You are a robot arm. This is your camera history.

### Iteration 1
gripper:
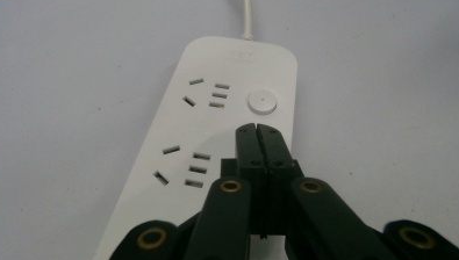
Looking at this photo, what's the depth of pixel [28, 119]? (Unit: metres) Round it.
0.16 meters
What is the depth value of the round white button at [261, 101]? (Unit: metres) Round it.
0.12 meters
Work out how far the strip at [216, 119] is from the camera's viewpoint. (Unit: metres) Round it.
0.12 meters
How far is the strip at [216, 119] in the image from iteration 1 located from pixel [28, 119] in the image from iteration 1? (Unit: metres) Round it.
0.13 meters

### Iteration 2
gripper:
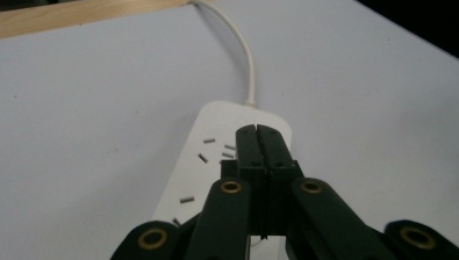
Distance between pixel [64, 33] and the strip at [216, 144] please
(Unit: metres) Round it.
0.22 meters
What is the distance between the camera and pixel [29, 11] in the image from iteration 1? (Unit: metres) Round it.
0.22 meters
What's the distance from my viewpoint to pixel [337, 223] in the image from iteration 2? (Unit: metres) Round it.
0.06 meters
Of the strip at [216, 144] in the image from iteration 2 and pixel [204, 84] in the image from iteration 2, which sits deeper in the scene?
pixel [204, 84] in the image from iteration 2
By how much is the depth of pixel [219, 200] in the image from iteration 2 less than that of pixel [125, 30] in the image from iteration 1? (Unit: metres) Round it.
0.14 meters
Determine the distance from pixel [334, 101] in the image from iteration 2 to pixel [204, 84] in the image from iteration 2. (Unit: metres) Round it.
0.13 meters
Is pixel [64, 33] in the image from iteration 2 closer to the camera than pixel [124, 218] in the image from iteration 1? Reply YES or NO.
NO
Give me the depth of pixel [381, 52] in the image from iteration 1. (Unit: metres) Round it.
0.19 meters
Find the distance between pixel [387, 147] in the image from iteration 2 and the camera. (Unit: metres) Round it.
0.22 meters
